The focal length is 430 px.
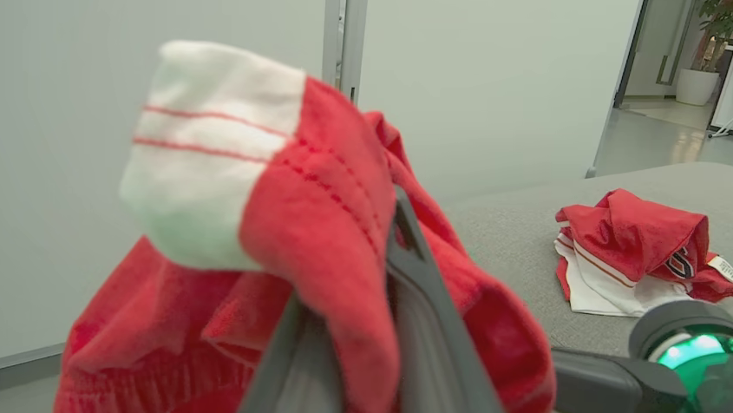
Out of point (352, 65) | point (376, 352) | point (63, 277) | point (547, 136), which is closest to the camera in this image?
point (376, 352)

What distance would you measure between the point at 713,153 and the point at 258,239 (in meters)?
3.766

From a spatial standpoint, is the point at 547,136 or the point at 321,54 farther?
the point at 547,136

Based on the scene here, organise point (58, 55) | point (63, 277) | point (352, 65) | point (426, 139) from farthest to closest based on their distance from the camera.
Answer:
point (426, 139)
point (352, 65)
point (63, 277)
point (58, 55)

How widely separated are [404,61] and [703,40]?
5179 millimetres

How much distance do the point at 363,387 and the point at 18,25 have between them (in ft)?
2.246

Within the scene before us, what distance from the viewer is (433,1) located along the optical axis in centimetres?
83.7

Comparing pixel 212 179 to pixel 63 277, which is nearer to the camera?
pixel 212 179

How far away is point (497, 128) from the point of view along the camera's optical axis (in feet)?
3.579

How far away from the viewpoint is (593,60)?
120.1cm

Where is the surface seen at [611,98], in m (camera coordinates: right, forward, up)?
(0.767, 1.319, 0.339)

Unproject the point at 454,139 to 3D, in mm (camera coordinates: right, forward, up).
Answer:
(212, 1022, 162)

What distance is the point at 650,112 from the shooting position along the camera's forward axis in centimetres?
403.4

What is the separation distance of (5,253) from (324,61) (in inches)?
23.32

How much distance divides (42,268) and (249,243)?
762 mm

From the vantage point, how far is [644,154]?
272.6 centimetres

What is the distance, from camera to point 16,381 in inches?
28.08

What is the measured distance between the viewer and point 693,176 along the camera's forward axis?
943 mm

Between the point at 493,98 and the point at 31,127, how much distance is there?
0.927 meters

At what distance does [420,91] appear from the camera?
90.9 cm

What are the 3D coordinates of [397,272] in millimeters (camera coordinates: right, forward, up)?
(6, 80, -12)

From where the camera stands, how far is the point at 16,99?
1.776ft

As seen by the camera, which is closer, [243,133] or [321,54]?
[243,133]
